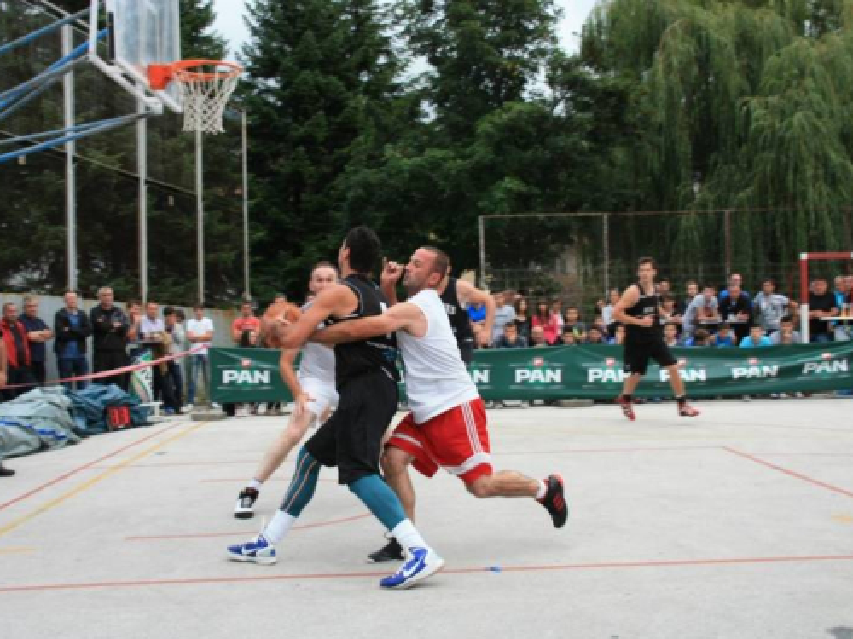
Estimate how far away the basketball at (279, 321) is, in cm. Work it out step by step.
Endpoints: (287, 301), (264, 346)
Real size ≈ 26.8 cm
Size in the image = √((287 - 264)² + (346 - 301)²) = 51 px
Focal length ≈ 1000 px
Distance = focal length × real size / size in the image = 1000 × 26.8 / 51 = 525.5 cm
